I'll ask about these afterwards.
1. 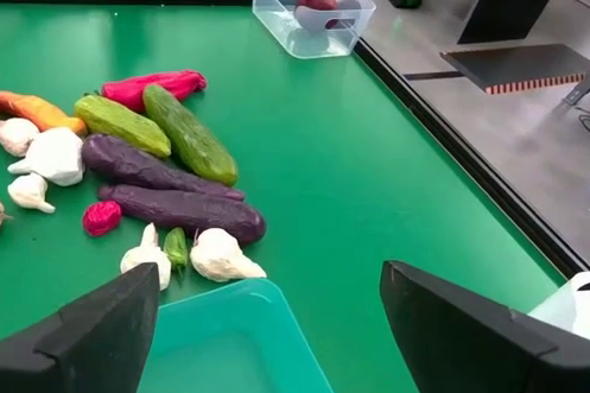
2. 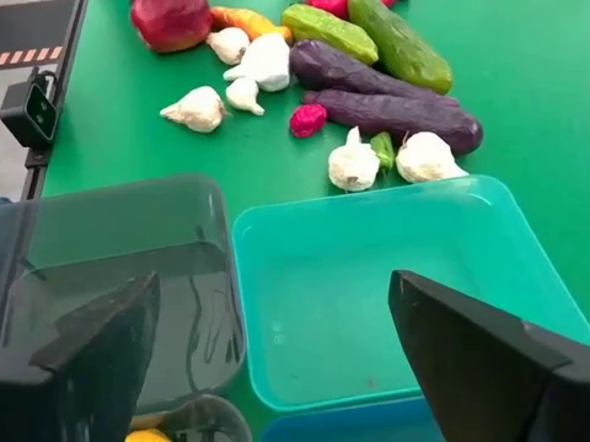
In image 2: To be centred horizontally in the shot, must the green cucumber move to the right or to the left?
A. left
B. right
A.
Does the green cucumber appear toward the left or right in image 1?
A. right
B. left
B.
